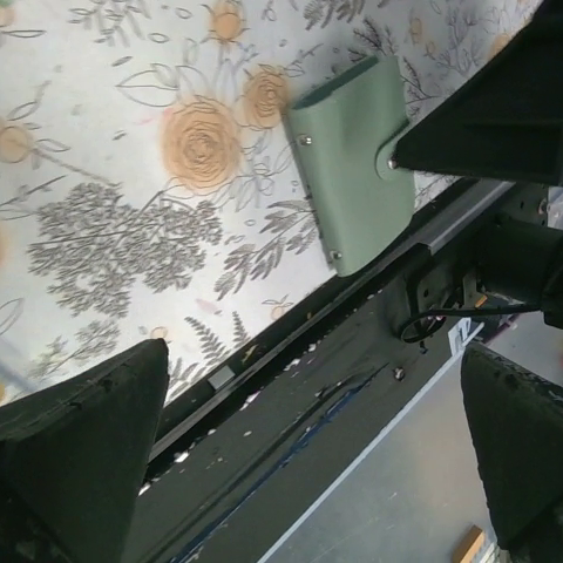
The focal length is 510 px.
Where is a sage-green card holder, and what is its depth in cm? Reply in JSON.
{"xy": [346, 120], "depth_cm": 26.4}
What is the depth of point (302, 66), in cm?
25.5
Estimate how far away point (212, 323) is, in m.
0.263
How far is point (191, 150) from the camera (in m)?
0.227
